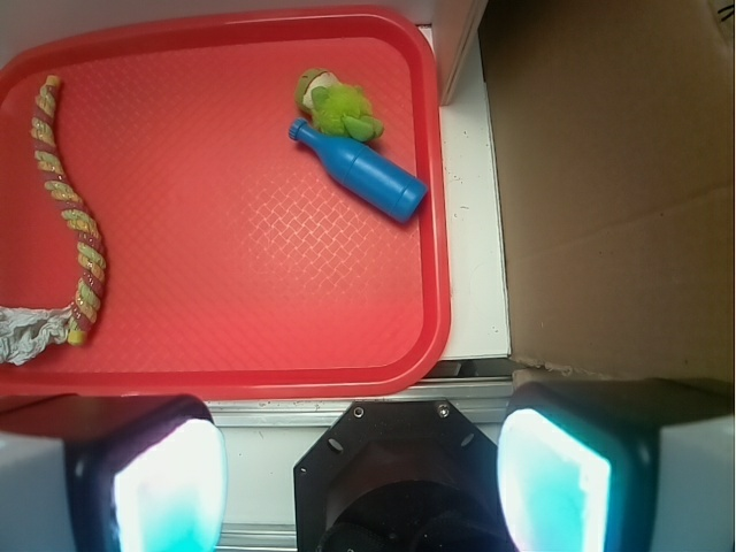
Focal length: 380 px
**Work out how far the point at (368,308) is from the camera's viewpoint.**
29.0 centimetres.

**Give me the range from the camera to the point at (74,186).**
30.3 centimetres.

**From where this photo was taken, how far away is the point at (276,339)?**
29.0 centimetres.

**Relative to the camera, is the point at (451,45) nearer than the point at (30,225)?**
Yes.

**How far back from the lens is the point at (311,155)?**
30.1 centimetres.

